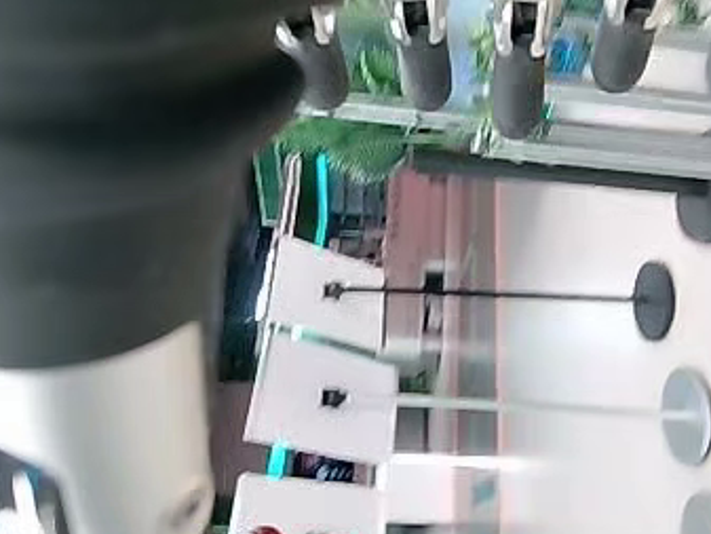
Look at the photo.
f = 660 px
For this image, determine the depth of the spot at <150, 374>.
8.9 cm
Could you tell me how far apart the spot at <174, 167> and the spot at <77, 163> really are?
0.8 cm
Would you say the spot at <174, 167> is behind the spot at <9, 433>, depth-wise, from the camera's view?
No
